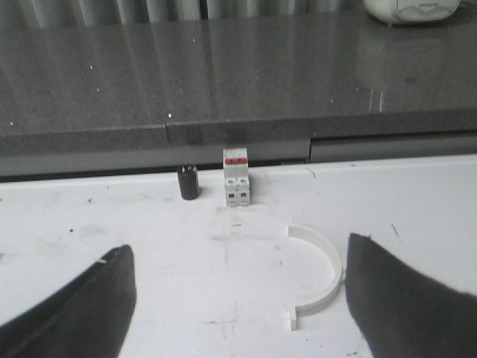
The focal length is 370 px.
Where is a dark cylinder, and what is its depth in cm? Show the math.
Position in the image: (186, 171)
Edge pixels: (179, 183), (198, 181)
Size in pixels = √((198 - 179)² + (183 - 181)²) = 19 px
Physical size ≈ 2.7 cm
Distance from the camera = focal length · physical size / size in pixels = 370 · 2.7 / 19 = 52.6 cm
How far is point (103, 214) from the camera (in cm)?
54.3
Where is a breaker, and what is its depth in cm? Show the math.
Position in the image: (235, 159)
Edge pixels: (234, 149), (238, 204)
Size in pixels = √((238 - 234)² + (204 - 149)²) = 55 px
Physical size ≈ 8.1 cm
Distance from the camera = focal length · physical size / size in pixels = 370 · 8.1 / 55 = 54.5 cm
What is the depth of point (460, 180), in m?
0.558
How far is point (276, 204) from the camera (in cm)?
53.8
